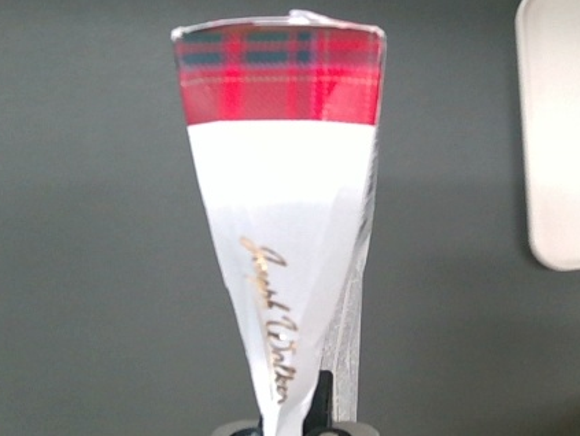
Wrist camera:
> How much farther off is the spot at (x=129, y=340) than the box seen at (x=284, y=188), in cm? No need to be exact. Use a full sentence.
Along the depth axis, the spot at (x=129, y=340) lies beyond the box seen at (x=284, y=188) by 44 cm.
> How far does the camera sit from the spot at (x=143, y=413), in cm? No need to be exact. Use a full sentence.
In camera coordinates, the spot at (x=143, y=413) has a depth of 56 cm.
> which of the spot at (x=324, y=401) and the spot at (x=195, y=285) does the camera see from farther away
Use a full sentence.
Comparing the spot at (x=195, y=285) and the spot at (x=324, y=401), the more distant object is the spot at (x=195, y=285).
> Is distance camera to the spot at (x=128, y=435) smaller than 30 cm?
No.
